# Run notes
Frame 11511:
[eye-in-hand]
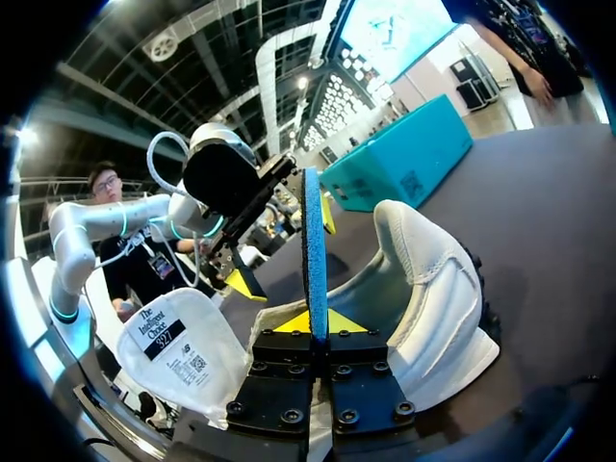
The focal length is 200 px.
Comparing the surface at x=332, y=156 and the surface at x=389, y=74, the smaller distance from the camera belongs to the surface at x=389, y=74.
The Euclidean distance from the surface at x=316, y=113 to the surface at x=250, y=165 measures 27.2 ft.
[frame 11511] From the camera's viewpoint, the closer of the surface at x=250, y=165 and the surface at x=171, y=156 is the surface at x=250, y=165.
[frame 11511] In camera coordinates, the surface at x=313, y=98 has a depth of 22.2 ft.
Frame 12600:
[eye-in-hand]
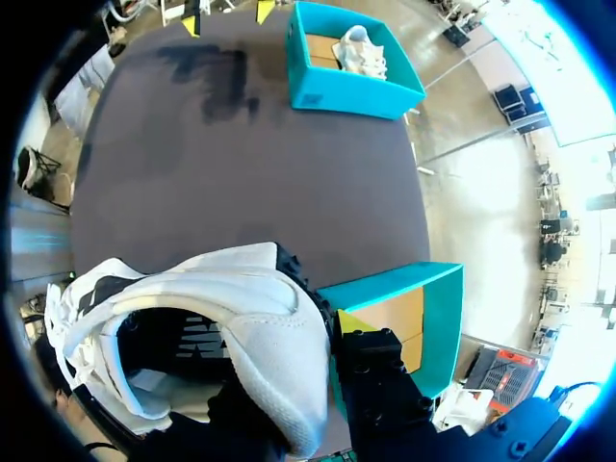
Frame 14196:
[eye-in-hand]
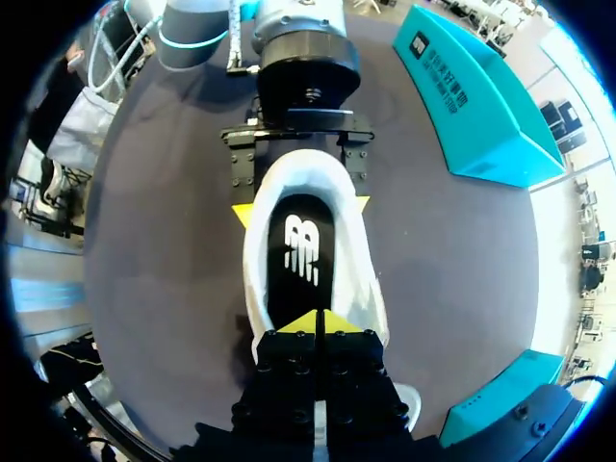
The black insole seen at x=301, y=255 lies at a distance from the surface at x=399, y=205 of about 0.5 ft.
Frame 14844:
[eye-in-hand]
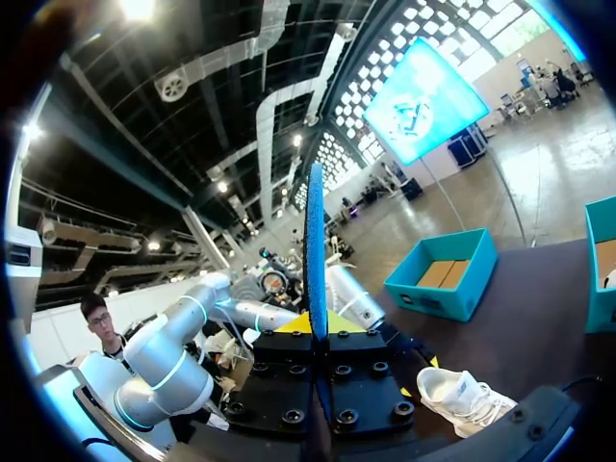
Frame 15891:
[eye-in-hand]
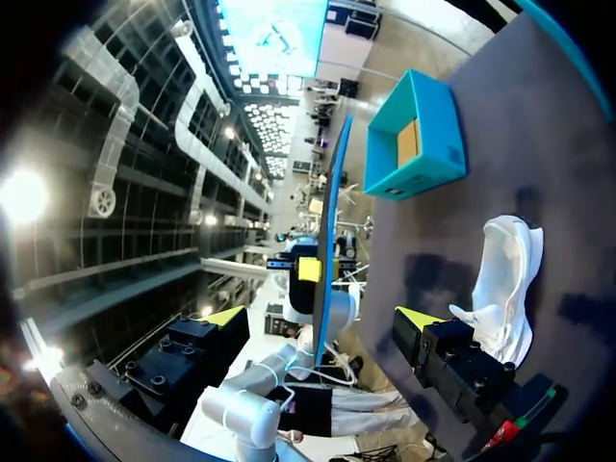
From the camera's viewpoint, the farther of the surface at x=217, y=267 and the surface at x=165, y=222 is the surface at x=217, y=267.
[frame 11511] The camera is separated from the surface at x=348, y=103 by 20.5 ft.
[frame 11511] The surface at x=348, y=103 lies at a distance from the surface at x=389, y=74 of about 20.5 ft.
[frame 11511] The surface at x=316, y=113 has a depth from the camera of 22.9 ft.
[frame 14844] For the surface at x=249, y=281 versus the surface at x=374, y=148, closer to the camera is the surface at x=249, y=281.
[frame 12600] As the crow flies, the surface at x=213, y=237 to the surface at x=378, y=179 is 1.3 ft.
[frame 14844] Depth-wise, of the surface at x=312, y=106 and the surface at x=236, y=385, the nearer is the surface at x=236, y=385.
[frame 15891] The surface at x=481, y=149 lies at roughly 1.0 ft from the camera.
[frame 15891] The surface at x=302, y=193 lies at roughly 22.7 ft from the camera.
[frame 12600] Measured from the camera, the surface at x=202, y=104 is 1.1 ft away.
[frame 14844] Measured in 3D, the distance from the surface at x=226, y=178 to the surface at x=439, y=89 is 22.6 ft.
